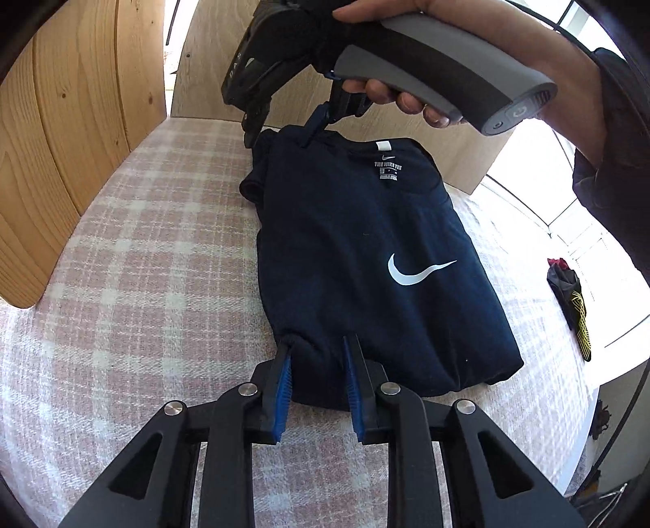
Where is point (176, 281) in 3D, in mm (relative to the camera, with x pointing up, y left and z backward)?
(-5, 94, -144)

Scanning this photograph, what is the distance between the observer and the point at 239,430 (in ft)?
0.192

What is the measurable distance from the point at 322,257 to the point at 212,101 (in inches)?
11.06

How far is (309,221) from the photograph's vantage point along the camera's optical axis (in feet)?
0.564

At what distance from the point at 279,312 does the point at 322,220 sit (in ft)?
0.239

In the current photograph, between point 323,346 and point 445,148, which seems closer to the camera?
point 323,346

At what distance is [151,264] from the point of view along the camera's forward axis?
14.2cm

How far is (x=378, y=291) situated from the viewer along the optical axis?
158 millimetres

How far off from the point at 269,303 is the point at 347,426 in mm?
89

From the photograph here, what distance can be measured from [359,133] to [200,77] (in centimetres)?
24.5

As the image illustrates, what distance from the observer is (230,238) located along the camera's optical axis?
17.8 cm

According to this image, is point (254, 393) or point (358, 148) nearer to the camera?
point (254, 393)

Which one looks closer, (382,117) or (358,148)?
(358,148)

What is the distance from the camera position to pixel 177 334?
0.127m

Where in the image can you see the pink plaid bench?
(142,284)

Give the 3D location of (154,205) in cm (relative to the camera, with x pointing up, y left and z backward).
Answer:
(5.6, 13.7, -16.7)

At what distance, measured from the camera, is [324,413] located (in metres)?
0.131

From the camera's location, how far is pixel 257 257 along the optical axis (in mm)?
166
